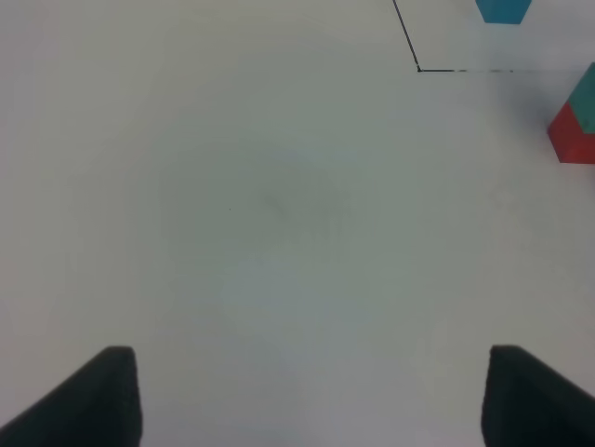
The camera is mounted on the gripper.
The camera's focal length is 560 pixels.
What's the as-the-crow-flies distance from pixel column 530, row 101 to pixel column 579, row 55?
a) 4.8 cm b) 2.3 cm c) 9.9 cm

c

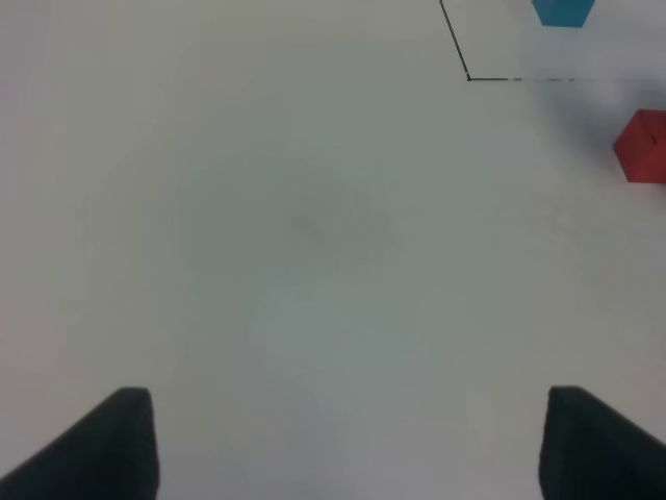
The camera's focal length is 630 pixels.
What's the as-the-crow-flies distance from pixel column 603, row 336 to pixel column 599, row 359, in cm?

1.7 cm

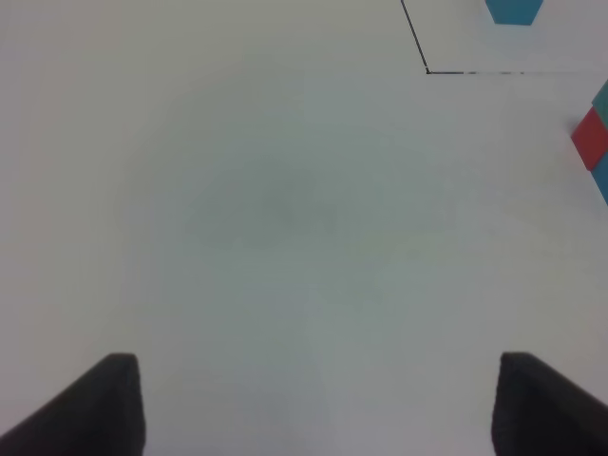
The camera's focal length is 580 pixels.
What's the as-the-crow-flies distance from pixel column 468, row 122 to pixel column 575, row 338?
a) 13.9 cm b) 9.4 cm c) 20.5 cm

c

